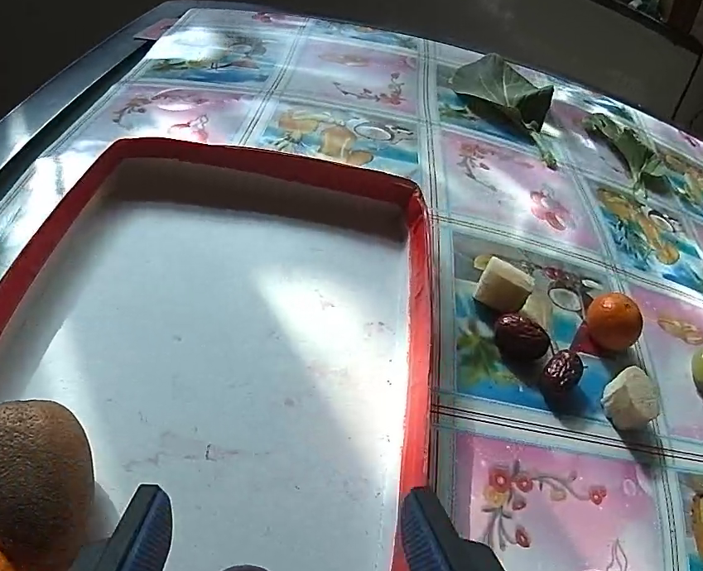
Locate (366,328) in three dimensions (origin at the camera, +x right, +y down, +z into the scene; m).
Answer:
(0.008, 0.022, 0.259)

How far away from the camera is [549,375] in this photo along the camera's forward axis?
24.9 cm

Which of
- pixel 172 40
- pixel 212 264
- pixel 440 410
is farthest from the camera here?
pixel 172 40

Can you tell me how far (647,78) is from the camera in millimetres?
1239

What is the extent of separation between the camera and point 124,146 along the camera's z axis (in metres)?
0.303

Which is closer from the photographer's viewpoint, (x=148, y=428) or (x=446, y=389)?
(x=148, y=428)

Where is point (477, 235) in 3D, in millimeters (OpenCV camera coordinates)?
(85, -35, 338)

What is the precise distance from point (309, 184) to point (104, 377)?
0.173 meters

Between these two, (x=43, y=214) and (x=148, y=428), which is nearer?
(x=148, y=428)

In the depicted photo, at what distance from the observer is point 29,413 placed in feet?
0.497

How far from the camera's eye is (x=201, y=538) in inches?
6.66

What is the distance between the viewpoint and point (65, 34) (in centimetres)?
116.1

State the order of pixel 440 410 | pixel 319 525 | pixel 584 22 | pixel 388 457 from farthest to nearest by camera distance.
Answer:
pixel 584 22
pixel 440 410
pixel 388 457
pixel 319 525

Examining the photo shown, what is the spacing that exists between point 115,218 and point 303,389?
6.41 inches

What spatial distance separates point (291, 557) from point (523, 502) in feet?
0.357

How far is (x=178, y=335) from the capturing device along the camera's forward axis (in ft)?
0.772

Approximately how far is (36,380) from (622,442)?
30.3cm

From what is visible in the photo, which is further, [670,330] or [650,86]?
[650,86]

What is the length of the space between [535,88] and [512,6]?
2.694ft

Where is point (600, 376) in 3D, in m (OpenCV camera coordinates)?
(0.149, 0.048, 0.274)

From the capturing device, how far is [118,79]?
44.0 centimetres

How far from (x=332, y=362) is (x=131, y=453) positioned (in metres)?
0.102

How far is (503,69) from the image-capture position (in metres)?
0.546
